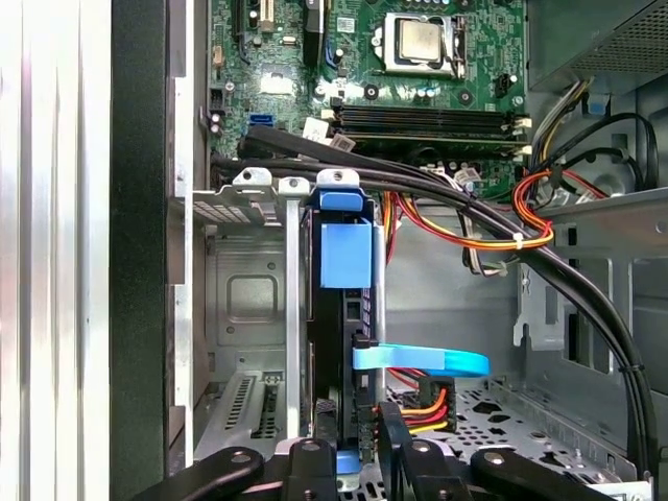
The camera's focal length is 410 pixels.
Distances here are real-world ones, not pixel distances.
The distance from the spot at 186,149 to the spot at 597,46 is 0.276 metres.
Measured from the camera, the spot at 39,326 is 0.301 metres away.
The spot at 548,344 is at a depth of 0.284 metres.
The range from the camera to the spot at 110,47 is 0.143 metres.
